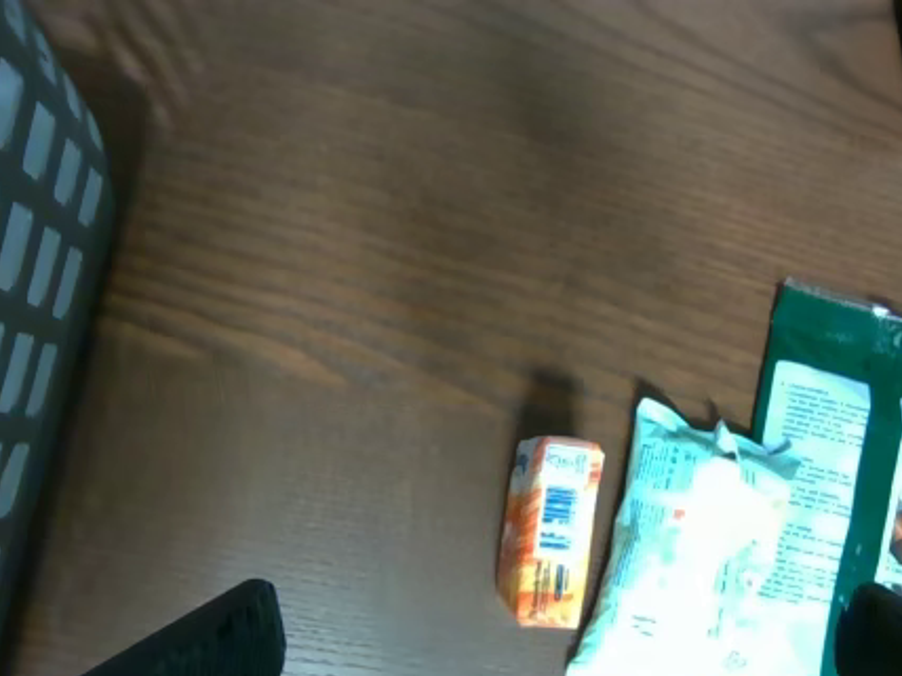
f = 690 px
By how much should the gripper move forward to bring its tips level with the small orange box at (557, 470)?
16.0 cm or so.
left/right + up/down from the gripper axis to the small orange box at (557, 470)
Move 0.1 cm right and 8.1 cm down.
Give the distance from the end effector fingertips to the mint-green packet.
I'd put it at 31.5 cm.
